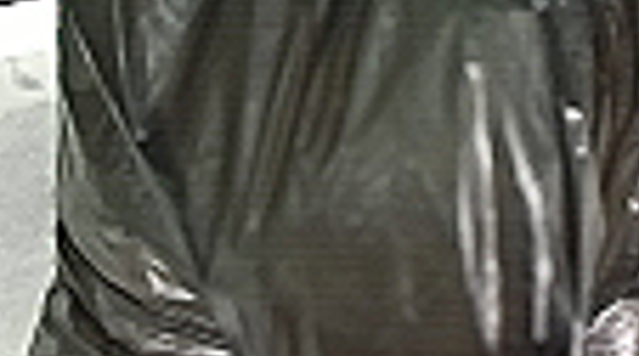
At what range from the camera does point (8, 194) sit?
68.7 cm

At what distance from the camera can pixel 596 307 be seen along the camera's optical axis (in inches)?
5.33

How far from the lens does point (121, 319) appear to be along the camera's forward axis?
0.151 meters

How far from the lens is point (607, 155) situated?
0.135m

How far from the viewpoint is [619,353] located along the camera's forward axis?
0.140 meters

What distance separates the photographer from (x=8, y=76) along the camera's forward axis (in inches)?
28.08

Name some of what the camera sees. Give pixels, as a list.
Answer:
- black trash bag [381, 178]

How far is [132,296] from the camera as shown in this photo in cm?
14.9

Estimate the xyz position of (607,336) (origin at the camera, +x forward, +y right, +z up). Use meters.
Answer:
(0.140, 0.078, -0.043)

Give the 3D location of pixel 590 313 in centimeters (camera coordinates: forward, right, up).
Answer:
(12.7, 6.7, -3.4)

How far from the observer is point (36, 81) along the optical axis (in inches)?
28.31
